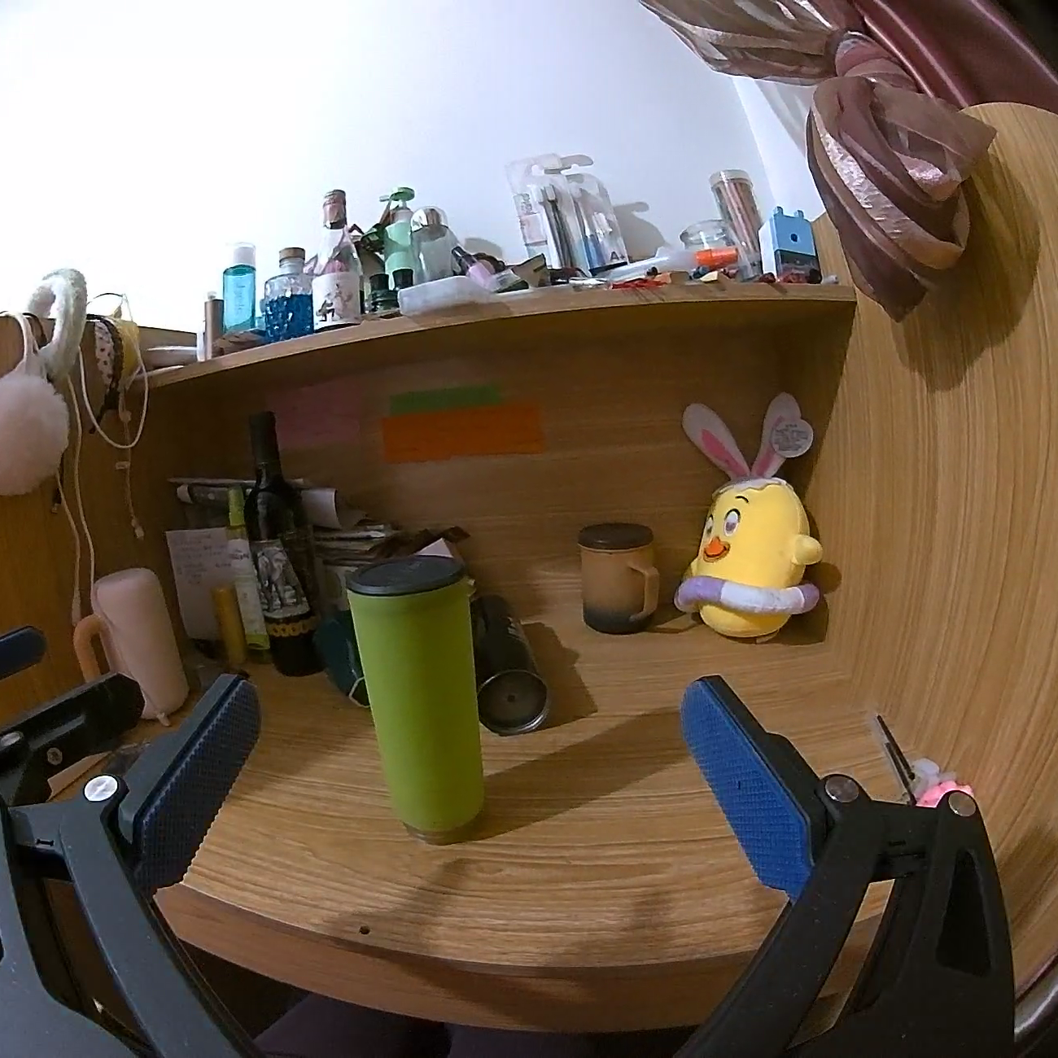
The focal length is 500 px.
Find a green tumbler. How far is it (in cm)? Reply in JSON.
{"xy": [407, 604], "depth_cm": 24.2}
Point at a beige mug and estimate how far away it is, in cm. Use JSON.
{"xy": [620, 578], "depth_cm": 54.3}
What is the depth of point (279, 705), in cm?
48.0
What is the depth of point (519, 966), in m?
0.187
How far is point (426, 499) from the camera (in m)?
0.670
